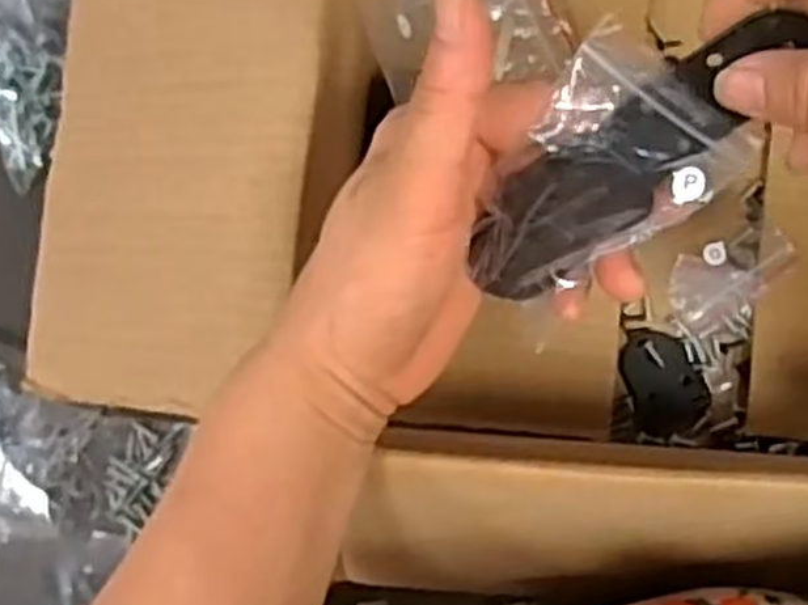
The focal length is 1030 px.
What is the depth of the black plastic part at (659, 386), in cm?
45.9
